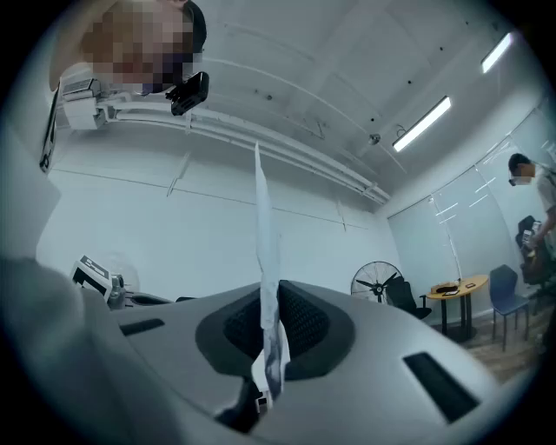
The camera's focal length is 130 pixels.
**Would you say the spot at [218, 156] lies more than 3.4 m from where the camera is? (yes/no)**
no

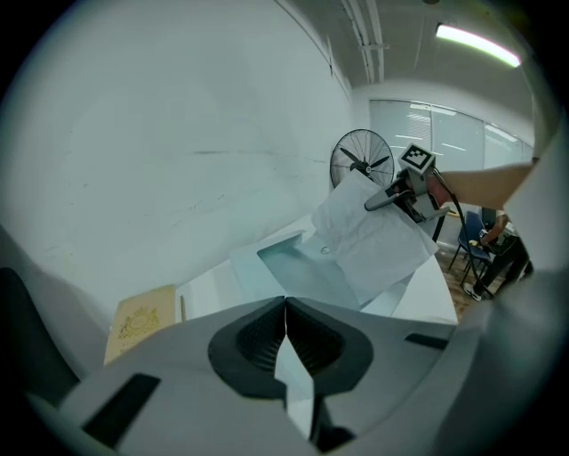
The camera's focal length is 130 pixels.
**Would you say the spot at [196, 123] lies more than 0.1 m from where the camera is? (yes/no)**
yes

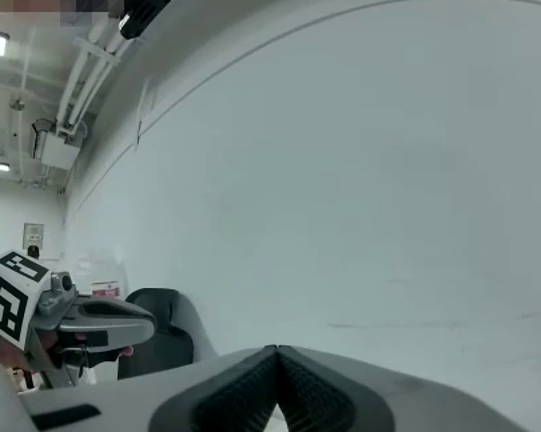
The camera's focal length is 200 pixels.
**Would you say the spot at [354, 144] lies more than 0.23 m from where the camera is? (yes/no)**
yes

